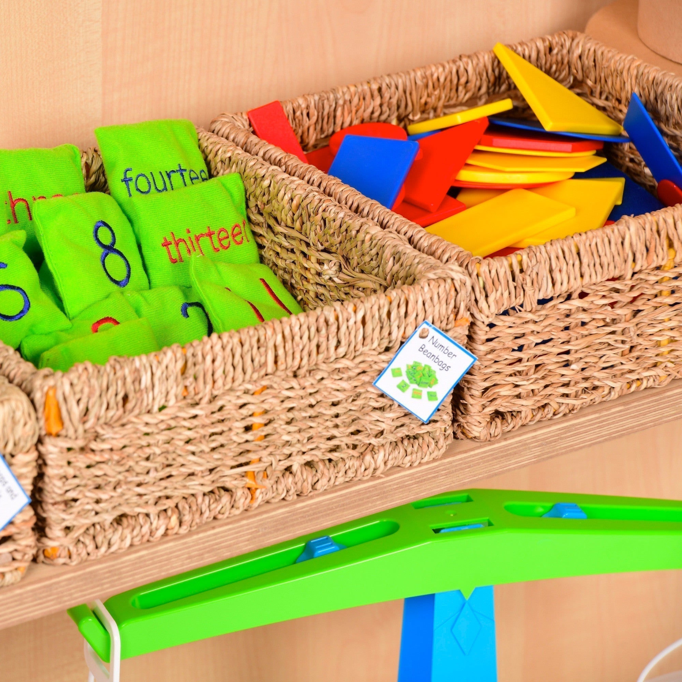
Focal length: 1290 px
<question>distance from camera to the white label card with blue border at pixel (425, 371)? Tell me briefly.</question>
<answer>About 841 millimeters from the camera.</answer>
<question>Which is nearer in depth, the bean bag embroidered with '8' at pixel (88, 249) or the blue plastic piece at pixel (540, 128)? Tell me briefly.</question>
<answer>The bean bag embroidered with '8' is closer to the camera.</answer>
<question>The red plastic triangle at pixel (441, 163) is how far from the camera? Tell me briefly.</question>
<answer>The red plastic triangle at pixel (441, 163) sits about 1035 millimeters away.</answer>
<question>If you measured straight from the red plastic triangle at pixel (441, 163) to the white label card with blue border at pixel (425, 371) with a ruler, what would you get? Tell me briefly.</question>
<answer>Around 254 millimeters, point to point.</answer>
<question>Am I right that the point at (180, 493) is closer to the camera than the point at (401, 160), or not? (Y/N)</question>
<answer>Y</answer>
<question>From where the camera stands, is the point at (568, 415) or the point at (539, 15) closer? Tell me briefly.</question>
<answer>The point at (568, 415) is in front.</answer>
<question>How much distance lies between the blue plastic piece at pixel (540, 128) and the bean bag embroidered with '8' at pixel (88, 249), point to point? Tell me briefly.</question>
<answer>About 398 millimeters.</answer>
